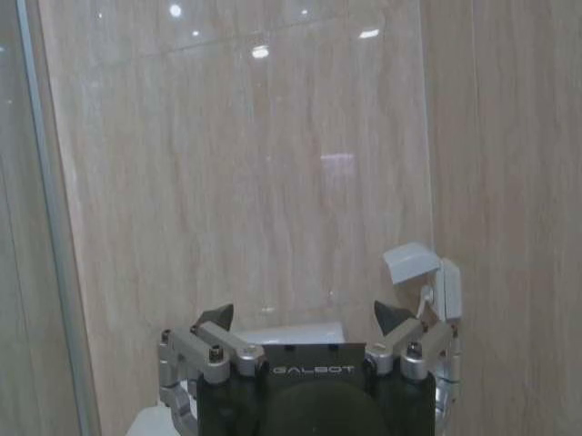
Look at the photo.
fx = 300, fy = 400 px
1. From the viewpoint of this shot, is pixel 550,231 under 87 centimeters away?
yes
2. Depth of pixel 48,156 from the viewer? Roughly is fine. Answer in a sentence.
The picture puts pixel 48,156 at a depth of 84 centimeters.
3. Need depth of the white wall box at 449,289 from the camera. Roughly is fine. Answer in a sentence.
The range from the camera to the white wall box at 449,289 is 64 centimeters.
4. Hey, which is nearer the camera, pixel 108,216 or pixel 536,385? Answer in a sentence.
Of pixel 536,385 and pixel 108,216, the one nearer the lens is pixel 536,385.
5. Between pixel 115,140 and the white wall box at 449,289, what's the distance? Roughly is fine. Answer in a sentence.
The segment joining pixel 115,140 and the white wall box at 449,289 has a length of 91 centimeters.
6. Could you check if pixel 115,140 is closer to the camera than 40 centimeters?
no
